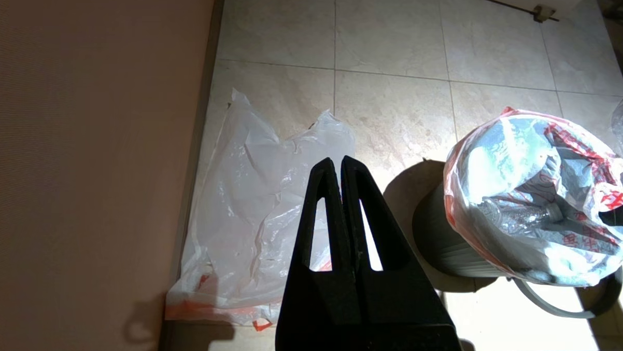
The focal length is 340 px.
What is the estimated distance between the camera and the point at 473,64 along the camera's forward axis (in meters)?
0.934

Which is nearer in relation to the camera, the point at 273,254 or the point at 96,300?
the point at 96,300

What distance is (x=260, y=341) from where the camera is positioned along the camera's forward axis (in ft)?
2.060

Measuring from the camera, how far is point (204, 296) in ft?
1.792

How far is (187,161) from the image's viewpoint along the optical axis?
61.8 centimetres

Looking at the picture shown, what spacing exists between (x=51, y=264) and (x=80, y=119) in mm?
116

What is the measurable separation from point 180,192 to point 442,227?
18.41 inches

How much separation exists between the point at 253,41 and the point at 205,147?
0.323 m

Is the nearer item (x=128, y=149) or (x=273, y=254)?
(x=128, y=149)

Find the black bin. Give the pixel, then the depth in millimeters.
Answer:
(442, 242), 624 millimeters

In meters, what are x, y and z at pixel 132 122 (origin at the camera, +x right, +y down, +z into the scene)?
(-0.201, -0.059, 0.378)

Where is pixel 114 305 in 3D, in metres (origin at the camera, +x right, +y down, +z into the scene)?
(-0.217, 0.143, 0.364)

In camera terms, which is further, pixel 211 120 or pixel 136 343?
pixel 211 120

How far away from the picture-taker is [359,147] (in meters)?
0.799

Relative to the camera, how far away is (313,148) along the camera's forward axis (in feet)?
2.039

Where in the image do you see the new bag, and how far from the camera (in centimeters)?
(256, 211), 53.7 centimeters

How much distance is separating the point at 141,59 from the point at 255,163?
222 mm

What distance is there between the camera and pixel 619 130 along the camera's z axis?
883 mm

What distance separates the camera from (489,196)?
471mm
